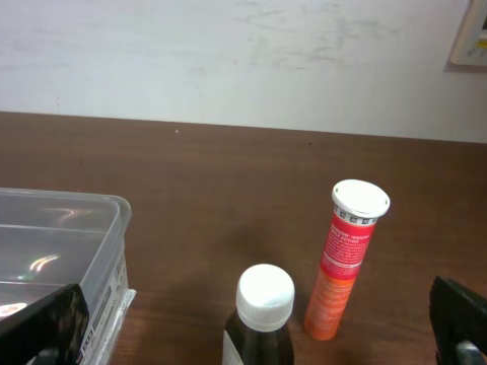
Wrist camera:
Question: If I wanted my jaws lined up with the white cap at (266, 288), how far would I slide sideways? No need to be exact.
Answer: 1 cm to the right

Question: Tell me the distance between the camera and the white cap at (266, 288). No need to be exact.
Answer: about 16 cm

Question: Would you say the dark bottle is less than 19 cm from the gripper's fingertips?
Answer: yep

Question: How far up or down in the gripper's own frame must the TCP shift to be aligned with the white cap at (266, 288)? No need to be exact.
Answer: 5 cm down

